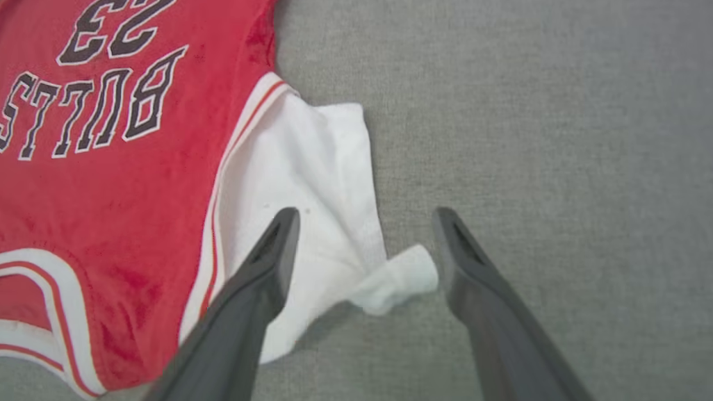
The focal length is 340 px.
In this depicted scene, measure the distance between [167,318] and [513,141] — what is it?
0.635ft

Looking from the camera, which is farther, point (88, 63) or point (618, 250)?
point (88, 63)

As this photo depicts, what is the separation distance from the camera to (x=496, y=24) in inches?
7.49

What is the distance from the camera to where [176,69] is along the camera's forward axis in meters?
0.219

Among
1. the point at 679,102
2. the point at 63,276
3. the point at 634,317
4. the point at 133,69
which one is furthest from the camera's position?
the point at 133,69

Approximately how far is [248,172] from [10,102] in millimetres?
230

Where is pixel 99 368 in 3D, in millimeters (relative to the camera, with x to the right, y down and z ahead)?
(-129, 85, 168)

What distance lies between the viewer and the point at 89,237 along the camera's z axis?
19.1 cm

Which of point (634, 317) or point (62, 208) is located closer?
point (634, 317)

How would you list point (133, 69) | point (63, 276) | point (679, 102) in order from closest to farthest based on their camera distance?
point (679, 102) → point (63, 276) → point (133, 69)

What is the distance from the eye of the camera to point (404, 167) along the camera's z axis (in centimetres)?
17.0

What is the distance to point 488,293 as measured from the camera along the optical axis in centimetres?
7.5

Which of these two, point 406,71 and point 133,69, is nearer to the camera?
point 406,71

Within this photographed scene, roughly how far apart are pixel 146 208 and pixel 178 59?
103 mm

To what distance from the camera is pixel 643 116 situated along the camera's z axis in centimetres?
15.8

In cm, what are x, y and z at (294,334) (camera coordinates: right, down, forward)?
(-2.7, 5.9, 15.0)

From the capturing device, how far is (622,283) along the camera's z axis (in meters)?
0.136

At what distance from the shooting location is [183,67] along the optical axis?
0.715ft

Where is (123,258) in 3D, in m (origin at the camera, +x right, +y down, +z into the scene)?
(-0.127, 0.032, 0.184)

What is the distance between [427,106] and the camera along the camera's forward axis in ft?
0.586

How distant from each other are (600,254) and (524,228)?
3.2cm

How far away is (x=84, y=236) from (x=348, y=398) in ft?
0.563

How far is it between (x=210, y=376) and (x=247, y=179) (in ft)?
0.405
